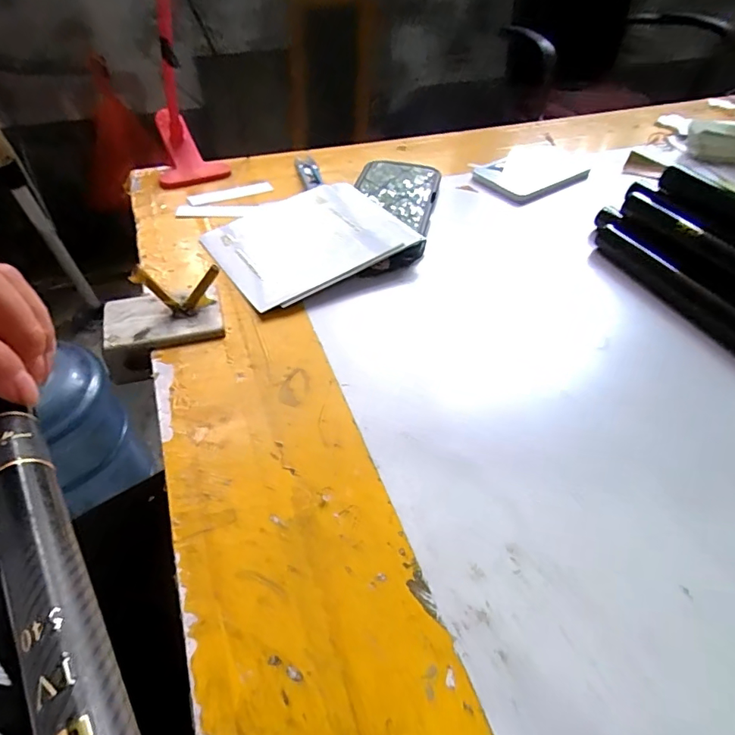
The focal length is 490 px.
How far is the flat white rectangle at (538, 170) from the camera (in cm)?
53.9
